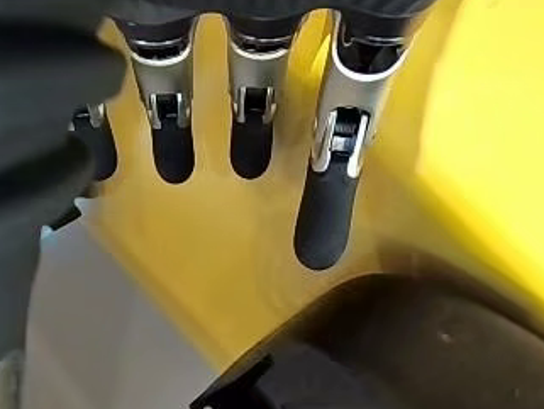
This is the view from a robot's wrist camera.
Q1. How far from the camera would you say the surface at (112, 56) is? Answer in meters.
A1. 0.062 m.

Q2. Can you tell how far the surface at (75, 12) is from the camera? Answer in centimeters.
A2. 5.4 cm.

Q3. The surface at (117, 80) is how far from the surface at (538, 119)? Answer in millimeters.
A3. 124 mm.

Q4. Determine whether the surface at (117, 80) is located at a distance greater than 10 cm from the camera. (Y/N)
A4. N.

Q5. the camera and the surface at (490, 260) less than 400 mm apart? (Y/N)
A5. Y.

